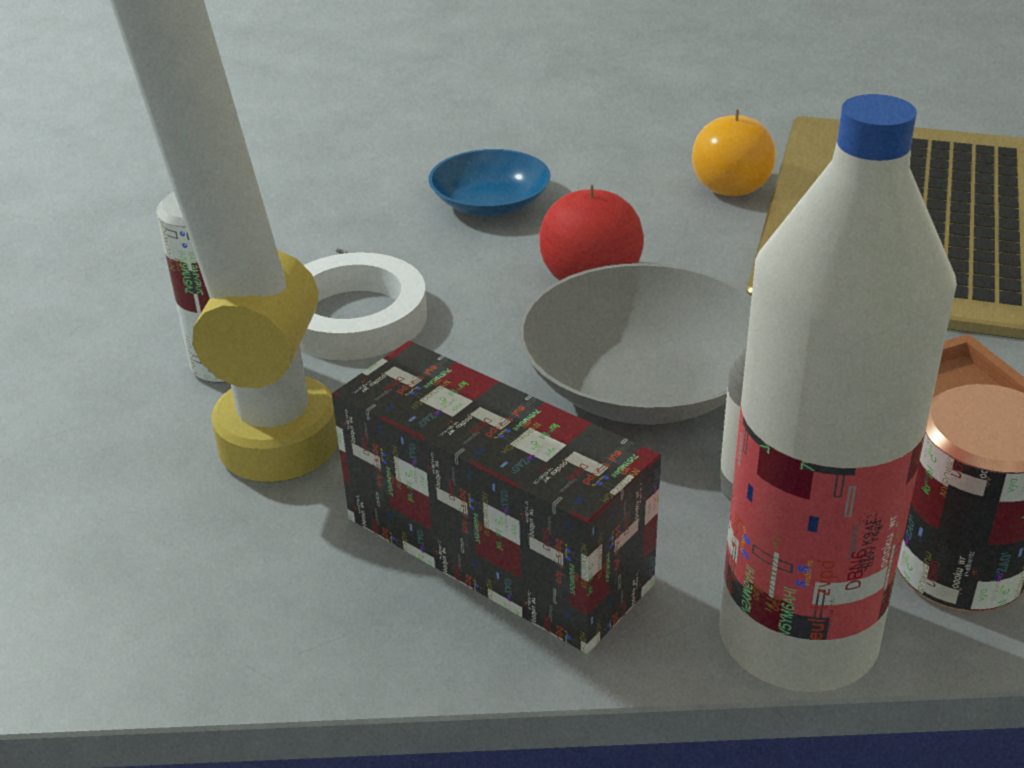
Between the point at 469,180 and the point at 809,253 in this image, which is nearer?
the point at 809,253

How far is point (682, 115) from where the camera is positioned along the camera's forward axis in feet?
4.10

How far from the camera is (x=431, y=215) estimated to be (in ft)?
3.62

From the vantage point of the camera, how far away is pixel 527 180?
1.13 meters

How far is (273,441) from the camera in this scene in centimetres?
80.7

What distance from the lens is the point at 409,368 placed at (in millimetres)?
755

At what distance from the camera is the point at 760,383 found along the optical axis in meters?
0.59

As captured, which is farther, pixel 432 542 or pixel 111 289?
pixel 111 289

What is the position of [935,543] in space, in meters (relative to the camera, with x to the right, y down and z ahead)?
(0.231, 0.087, 0.702)

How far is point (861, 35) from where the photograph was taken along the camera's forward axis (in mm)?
1399

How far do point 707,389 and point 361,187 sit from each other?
41.6 cm

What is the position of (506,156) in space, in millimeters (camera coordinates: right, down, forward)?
(-5, -202, 1143)

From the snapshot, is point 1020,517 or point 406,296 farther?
point 406,296

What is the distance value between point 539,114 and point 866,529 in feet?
2.43

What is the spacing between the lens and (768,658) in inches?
26.59

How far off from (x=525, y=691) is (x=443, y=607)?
0.08m

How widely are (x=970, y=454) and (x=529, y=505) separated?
0.23 m
